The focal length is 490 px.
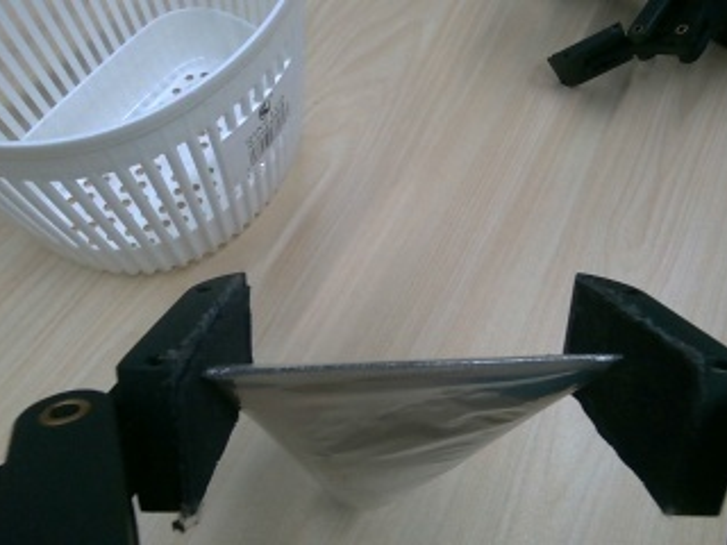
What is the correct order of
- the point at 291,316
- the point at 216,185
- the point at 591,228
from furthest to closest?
the point at 591,228, the point at 291,316, the point at 216,185

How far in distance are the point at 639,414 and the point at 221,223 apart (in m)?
0.180

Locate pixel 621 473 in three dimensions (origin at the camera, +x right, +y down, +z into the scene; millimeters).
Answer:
(108, 84, 205)

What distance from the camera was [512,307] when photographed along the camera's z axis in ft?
0.767

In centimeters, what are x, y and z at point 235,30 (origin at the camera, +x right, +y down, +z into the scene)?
(-6.9, -13.1, 26.6)

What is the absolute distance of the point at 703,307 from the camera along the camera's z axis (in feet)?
0.784

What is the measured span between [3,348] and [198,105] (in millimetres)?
147

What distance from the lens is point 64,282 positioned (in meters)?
0.227

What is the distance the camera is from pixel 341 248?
0.796 ft

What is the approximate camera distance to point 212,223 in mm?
211

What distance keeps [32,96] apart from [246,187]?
106 mm

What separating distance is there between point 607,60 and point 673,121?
0.060 m

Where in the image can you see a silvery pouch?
(400,418)

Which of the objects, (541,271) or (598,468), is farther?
(541,271)

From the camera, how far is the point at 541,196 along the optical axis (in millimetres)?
262

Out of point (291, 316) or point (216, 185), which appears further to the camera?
point (291, 316)

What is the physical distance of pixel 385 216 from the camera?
25.2cm

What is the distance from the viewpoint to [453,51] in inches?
12.05
